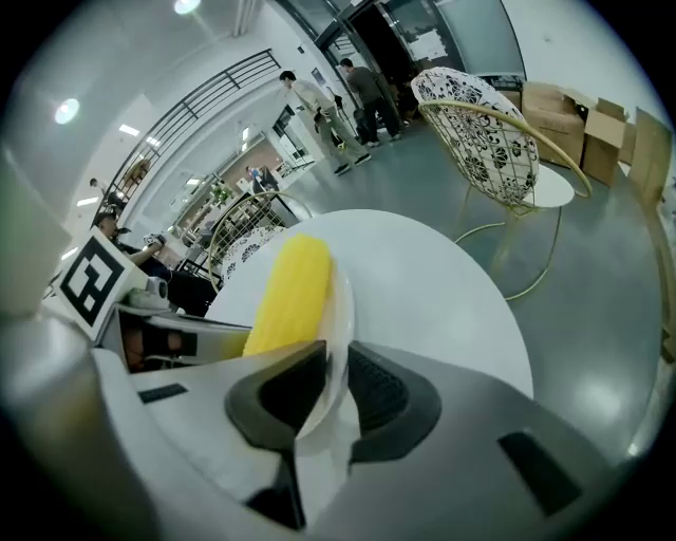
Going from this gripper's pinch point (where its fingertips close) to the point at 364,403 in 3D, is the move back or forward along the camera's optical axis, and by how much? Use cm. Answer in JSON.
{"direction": "back", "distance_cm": 2.8}

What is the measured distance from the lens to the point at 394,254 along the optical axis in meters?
0.147

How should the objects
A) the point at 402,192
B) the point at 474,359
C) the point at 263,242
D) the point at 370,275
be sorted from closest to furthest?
the point at 474,359
the point at 370,275
the point at 263,242
the point at 402,192

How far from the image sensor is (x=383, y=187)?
1687 mm

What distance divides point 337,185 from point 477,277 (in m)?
2.728

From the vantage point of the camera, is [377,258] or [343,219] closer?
[377,258]

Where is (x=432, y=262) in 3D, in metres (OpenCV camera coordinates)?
(0.079, -0.004, 0.122)

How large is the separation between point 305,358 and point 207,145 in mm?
5308

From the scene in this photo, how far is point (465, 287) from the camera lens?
0.097m

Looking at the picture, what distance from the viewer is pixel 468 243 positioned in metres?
0.734

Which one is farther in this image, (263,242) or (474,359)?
(263,242)

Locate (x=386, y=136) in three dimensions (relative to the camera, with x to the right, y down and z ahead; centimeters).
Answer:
(101.3, -270.5, 270.8)

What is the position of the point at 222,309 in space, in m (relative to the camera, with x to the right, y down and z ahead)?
(-0.236, 0.086, 0.284)

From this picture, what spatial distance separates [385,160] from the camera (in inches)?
82.40

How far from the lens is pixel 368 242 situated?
0.174 meters

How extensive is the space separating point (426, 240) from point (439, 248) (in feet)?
0.053

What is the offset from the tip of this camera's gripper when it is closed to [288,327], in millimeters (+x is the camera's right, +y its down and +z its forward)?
(-31, -6, 12)

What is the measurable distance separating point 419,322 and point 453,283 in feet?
0.128

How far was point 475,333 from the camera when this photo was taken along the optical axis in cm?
7.9

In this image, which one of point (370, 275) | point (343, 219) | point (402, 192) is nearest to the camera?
point (370, 275)

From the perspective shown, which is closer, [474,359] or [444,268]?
[474,359]

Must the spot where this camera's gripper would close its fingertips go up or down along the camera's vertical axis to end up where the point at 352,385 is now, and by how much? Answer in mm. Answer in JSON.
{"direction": "down", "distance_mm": 26}

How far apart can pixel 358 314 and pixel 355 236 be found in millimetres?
98

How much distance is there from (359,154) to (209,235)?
2951 millimetres

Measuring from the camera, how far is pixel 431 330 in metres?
0.096

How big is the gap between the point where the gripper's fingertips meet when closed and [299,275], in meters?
0.058

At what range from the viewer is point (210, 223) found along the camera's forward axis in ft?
5.967
